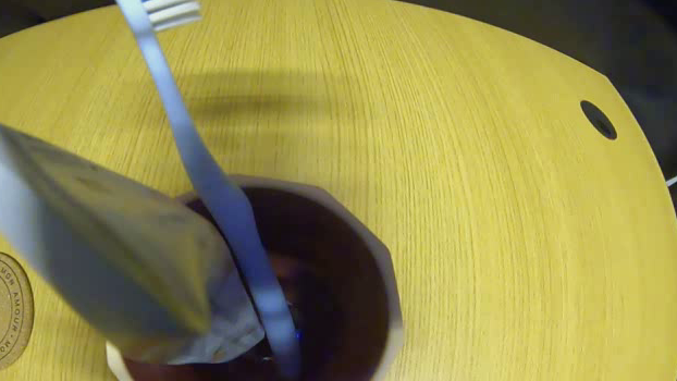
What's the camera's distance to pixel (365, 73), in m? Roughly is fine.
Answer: 0.26 meters.
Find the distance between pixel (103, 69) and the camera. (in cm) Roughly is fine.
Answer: 23 centimeters.
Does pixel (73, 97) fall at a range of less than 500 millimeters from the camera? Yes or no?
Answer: Yes.
